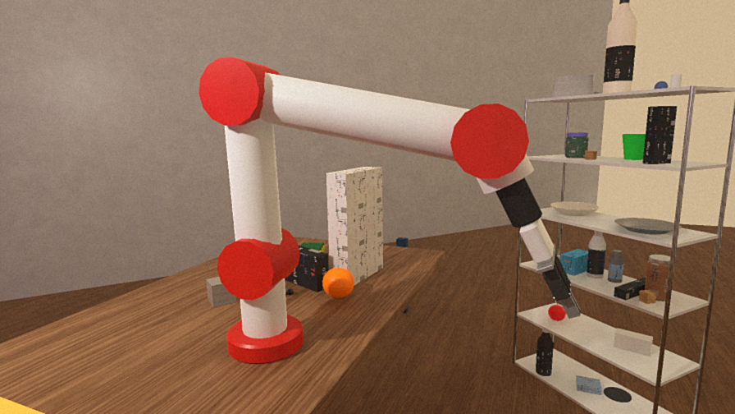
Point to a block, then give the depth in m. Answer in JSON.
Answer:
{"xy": [218, 293], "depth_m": 0.989}

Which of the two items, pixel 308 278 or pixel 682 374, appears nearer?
pixel 308 278

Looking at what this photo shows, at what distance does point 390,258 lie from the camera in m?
1.332

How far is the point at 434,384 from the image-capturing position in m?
1.826

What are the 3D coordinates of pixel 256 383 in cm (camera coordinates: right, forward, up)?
(-17.9, 69.2, -28.3)

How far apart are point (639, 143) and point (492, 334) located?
3.891ft

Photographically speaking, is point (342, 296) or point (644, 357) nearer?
point (342, 296)

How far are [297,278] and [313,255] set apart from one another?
0.319ft

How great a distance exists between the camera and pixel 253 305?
0.756 m

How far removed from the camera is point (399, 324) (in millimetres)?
2393

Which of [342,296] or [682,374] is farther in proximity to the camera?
[682,374]

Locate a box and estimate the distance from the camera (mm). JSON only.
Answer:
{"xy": [355, 220], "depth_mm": 1090}

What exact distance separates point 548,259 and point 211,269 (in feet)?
3.141

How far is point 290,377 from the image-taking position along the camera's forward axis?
27.79 inches

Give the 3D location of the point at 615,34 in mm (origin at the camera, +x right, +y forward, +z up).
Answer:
(837, 1452, 579)

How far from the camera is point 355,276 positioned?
111.1cm

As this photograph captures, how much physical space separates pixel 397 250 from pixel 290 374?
2.465 ft

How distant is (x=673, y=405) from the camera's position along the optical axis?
166.6 cm

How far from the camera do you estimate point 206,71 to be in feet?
2.223
